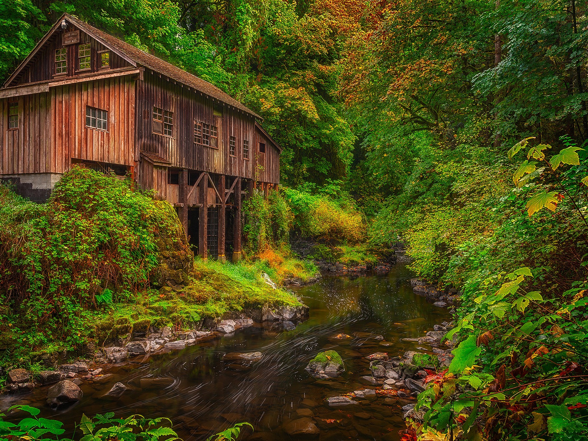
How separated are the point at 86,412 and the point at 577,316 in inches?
307

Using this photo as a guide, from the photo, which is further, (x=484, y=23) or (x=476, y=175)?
(x=484, y=23)

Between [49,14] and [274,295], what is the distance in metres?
18.2

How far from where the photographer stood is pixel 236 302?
12.9 metres

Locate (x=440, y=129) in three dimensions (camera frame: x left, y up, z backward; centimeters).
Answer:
(-621, 385, -1530)

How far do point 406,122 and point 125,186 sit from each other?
12.3m

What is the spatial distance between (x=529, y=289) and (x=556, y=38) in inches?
263

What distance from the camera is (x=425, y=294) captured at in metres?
16.8

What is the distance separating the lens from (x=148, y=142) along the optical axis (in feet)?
46.9

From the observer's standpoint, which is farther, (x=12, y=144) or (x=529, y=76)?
(x=12, y=144)

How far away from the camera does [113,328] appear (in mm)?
9350

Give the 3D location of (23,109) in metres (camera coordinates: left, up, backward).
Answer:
(9.11, 3.74, -11.74)

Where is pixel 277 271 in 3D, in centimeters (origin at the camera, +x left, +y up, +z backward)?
(97, -288, -2006)

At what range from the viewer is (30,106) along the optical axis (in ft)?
38.1

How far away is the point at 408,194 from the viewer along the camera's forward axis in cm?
1584

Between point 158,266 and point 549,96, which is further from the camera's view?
point 158,266

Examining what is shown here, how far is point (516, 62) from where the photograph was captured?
8.59m

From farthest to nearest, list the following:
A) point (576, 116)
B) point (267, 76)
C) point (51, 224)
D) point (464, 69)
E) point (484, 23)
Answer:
point (267, 76) → point (464, 69) → point (484, 23) → point (51, 224) → point (576, 116)

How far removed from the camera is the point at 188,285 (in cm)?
1258

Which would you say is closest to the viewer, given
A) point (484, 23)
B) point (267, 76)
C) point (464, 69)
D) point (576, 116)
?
point (576, 116)

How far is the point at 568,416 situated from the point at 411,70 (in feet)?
43.7

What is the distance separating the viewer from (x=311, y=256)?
25.1 metres

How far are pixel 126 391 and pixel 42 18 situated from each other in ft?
57.6
